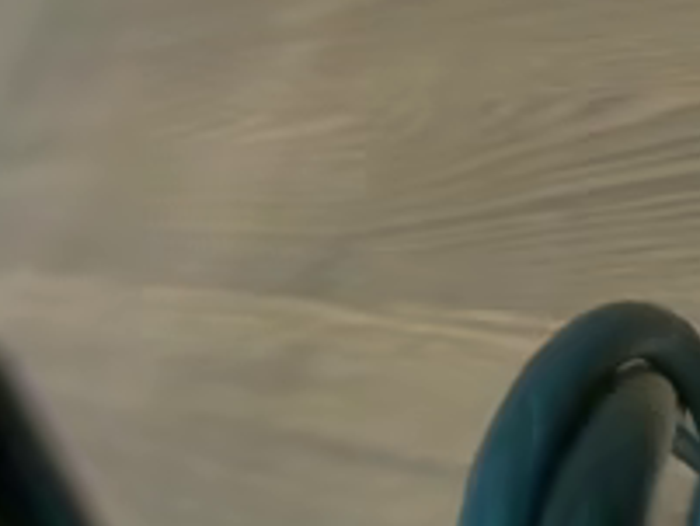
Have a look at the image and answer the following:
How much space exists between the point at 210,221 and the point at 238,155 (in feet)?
0.16

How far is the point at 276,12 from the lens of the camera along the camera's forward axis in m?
0.81

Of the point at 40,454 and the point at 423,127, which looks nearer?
the point at 40,454

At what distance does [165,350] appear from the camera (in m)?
0.70

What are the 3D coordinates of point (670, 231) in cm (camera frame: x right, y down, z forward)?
(13.8, -1.4, 47.3)

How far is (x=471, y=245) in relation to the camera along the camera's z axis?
55.7 cm

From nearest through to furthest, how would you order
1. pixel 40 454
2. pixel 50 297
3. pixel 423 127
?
1. pixel 40 454
2. pixel 423 127
3. pixel 50 297

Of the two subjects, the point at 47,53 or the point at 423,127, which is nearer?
the point at 423,127

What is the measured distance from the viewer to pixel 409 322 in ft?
1.84

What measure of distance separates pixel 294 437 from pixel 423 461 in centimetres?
9.3

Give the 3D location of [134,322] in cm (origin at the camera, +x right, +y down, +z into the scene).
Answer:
(-12.9, 3.8, 74.4)

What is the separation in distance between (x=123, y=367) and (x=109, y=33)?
1.214ft

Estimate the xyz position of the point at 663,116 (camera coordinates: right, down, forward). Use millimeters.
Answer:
(145, -68, 508)

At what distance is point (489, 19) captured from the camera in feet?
2.09

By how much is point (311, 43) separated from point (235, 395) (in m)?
0.25

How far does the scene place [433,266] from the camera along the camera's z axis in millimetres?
569

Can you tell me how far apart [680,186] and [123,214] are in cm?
44.9

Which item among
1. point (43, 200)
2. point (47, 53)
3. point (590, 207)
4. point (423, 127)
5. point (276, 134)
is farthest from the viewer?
point (47, 53)

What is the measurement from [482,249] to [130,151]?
38.8 cm

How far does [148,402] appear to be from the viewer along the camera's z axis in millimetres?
690

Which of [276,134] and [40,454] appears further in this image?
[276,134]

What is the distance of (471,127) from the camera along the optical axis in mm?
603

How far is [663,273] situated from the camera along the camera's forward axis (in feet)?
1.52
